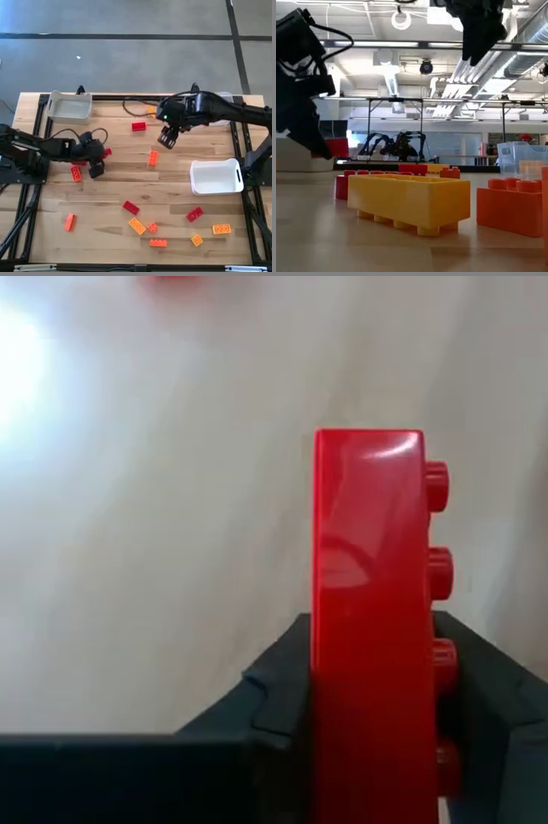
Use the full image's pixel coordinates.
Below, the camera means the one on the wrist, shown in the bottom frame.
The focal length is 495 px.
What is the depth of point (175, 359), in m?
0.20
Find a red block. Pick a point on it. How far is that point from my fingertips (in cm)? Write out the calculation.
Where the fingertips would meet: pixel (375, 641), depth ~ 11.0 cm
Red block: pixel (372, 605), depth ~ 8.2 cm
Ahead = object depth - fingertip depth = 8.2 - 11.0 = -2.8 cm
Right of the fingertips ~ -0.3 cm
Down from the fingertips ~ -1.1 cm
Distance = sqrt(ahead**2 + right**2 + down**2) = sqrt((-2.8)**2 + (-0.3)**2 + (-1.1)**2) = 3.0 cm
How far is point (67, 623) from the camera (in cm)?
16.2
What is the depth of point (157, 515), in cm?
17.3
